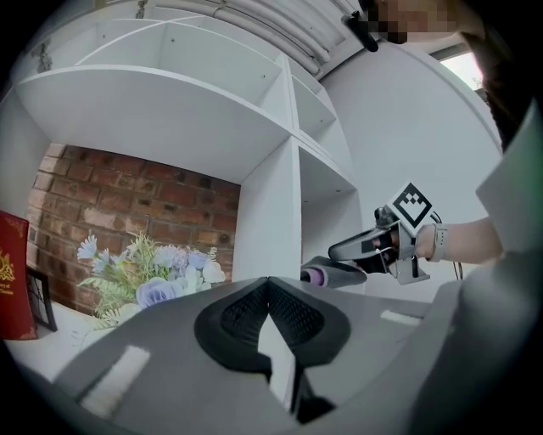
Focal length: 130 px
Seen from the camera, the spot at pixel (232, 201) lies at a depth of 443 millimeters.
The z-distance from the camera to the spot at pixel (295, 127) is 211 millimeters.
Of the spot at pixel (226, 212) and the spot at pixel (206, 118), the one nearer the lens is the spot at pixel (206, 118).
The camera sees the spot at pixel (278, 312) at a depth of 85 millimeters.
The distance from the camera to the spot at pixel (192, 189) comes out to 369 millimeters.
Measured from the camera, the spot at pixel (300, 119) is 461 millimeters away.
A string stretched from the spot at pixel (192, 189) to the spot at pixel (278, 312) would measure 413 millimeters.
